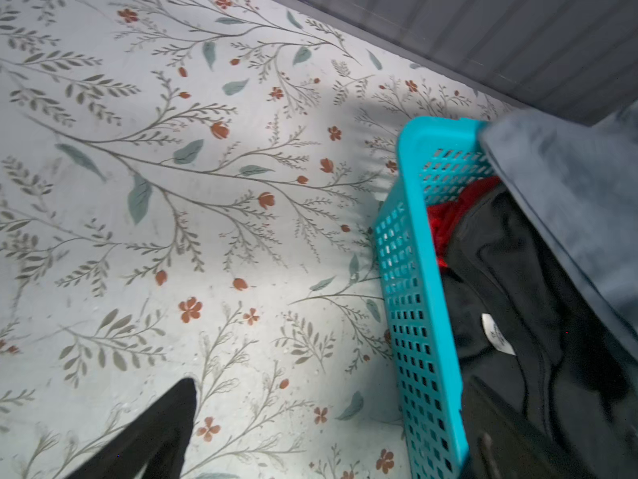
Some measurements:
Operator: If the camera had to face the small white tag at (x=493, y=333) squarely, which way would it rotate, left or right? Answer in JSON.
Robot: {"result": "right"}
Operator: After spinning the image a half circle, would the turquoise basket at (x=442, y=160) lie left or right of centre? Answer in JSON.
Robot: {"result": "left"}
